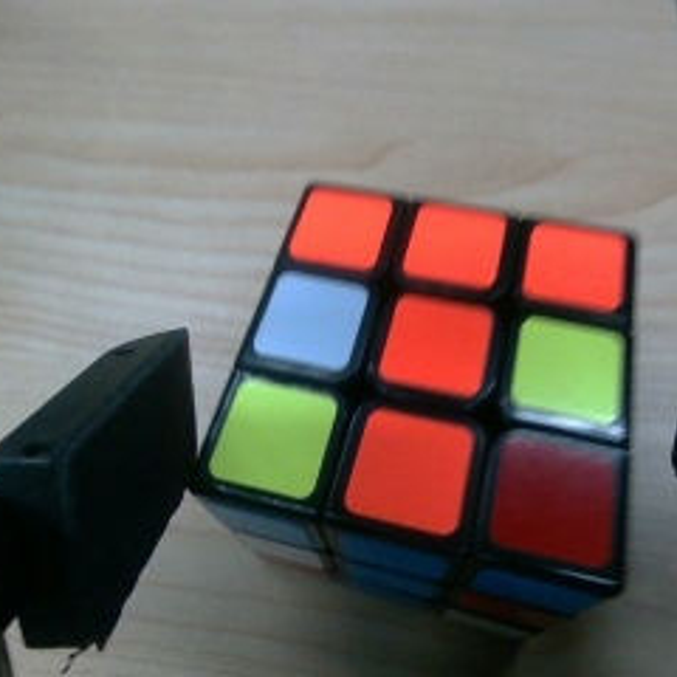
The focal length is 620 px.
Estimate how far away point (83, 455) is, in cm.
6.2
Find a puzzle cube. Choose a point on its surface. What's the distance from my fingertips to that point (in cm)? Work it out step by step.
Where the fingertips would meet: pixel (422, 373), depth ≈ 11.2 cm
Puzzle cube: pixel (413, 461), depth ≈ 9.5 cm
Forward = object depth - fingertip depth = 9.5 - 11.2 = -1.7 cm
Right of the fingertips ≈ -0.3 cm
Down from the fingertips ≈ 1.2 cm
Distance = √(forward² + right² + down²) = √((-1.7)² + (-0.3)² + 1.2²) = 2.1 cm
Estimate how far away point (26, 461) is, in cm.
5.9
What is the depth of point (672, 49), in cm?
20.9
